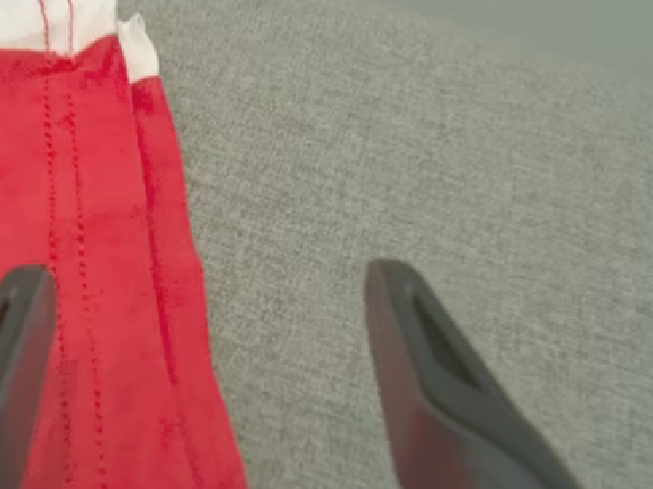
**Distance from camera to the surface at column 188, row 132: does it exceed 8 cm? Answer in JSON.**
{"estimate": true}

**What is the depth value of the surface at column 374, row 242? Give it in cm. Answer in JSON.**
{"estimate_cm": 15.6}

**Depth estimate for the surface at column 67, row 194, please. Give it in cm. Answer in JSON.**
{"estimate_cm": 14.8}

